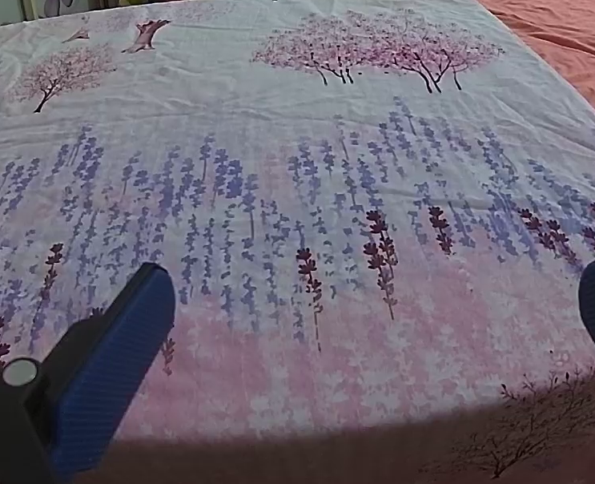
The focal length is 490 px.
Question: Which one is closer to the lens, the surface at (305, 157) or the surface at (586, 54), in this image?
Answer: the surface at (305, 157)

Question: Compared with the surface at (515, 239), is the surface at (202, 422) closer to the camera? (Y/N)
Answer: Y

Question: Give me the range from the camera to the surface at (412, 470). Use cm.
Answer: roughly 21.1cm

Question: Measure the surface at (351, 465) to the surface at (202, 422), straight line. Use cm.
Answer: roughly 6.7cm

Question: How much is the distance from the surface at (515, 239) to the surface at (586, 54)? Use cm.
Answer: roughly 103.6cm

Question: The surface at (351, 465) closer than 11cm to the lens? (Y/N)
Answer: N

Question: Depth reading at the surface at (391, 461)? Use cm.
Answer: roughly 20.7cm

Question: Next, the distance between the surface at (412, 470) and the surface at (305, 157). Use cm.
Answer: roughly 21.2cm

